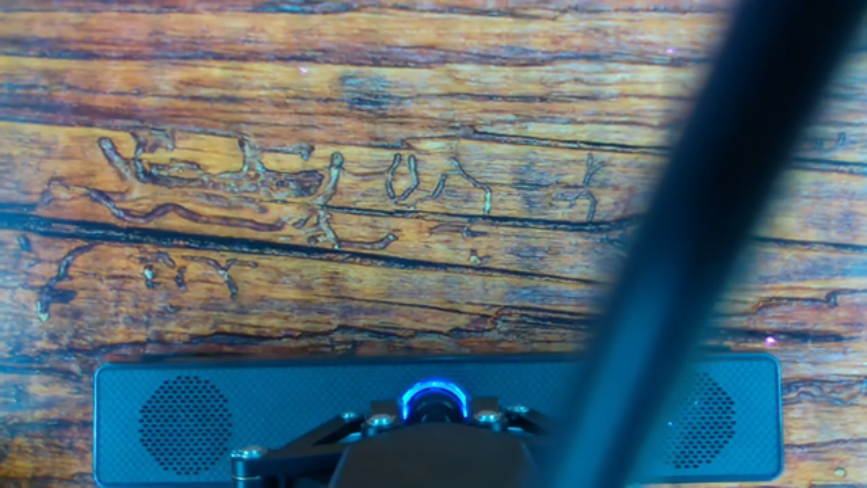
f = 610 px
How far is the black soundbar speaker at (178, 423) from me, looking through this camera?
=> Roughly 27.7 centimetres.
